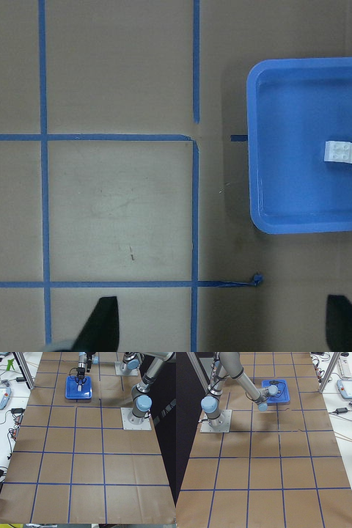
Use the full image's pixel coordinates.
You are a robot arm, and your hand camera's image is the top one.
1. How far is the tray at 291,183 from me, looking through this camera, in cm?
53.8 cm
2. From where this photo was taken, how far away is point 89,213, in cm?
55.8 cm
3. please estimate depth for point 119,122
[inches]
21.5 in
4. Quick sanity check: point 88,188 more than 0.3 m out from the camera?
Yes
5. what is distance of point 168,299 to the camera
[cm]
56.0 cm
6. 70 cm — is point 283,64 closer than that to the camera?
Yes
